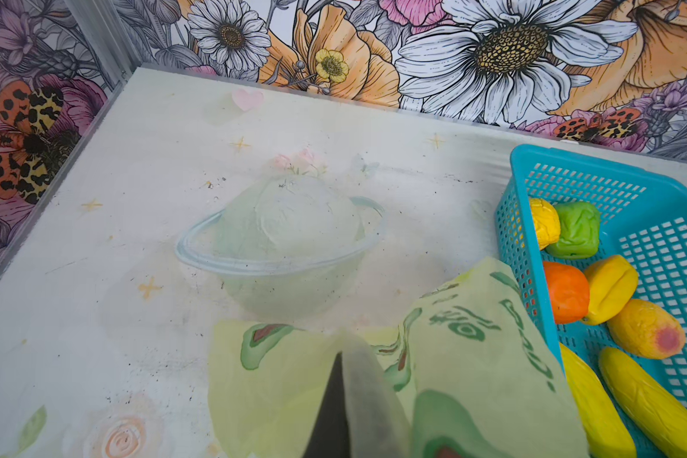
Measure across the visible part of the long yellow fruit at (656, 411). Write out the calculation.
Actual size ≈ 4.7 cm
Endpoints: (640, 428), (673, 396)
Size in the image = sqrt((673 - 640)^2 + (428 - 396)^2) = 46 px
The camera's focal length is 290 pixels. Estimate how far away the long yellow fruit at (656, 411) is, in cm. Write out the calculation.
Distance from the camera = focal length * actual size / size in the image = 290 * 4.7 / 46 = 29.6 cm
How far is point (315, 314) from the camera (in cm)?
34.8
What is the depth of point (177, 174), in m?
0.41
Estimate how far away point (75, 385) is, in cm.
28.3
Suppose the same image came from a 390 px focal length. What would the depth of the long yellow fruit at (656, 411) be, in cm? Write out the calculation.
Distance from the camera = focal length * actual size / size in the image = 390 * 4.7 / 46 = 39.8 cm
